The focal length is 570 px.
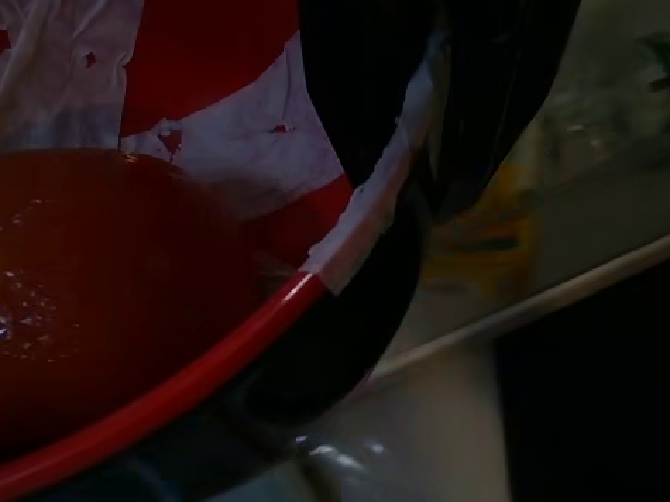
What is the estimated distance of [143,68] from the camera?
0.136 metres

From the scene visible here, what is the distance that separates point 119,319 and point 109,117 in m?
0.072

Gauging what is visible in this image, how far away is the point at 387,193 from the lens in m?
0.059

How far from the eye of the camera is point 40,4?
0.130 meters

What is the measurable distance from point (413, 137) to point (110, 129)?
100 mm

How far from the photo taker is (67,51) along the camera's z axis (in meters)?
0.134

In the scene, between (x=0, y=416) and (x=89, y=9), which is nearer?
(x=0, y=416)

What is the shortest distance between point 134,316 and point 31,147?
72 millimetres

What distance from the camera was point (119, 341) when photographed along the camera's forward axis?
0.273 ft

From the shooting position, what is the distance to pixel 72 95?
0.137 metres

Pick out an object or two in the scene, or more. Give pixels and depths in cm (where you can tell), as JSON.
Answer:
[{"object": "red tomato", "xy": [40, 294], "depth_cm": 8.2}, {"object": "red bowl", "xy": [217, 45]}]

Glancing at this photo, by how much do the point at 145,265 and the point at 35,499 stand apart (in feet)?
0.124

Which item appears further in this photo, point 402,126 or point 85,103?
point 85,103

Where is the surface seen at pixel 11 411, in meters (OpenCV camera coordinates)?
(-0.045, 0.023, 0.082)

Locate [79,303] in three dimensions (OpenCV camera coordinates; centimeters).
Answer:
(-3.6, 0.8, 8.2)

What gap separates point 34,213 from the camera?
0.088m

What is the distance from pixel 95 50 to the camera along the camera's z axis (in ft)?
0.441

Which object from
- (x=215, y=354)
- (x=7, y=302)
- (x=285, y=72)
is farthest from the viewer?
(x=285, y=72)
